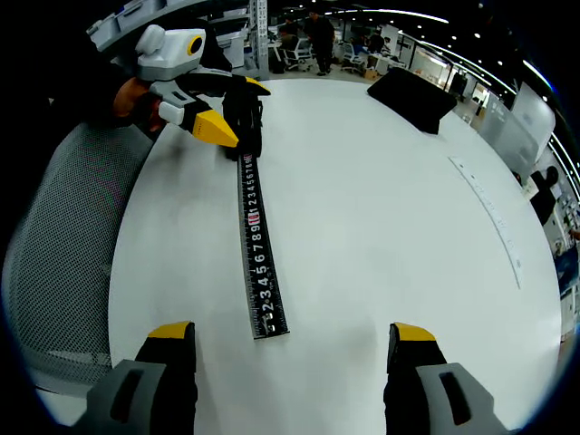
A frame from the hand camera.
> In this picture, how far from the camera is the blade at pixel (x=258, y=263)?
~14.9 centimetres
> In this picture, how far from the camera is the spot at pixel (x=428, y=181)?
~21.2 centimetres
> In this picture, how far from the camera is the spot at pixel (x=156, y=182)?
~21.3 centimetres
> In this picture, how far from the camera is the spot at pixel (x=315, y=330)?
~13.2 centimetres
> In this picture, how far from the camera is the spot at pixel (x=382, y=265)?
~15.8 centimetres
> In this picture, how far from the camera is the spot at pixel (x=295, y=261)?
~16.0 centimetres
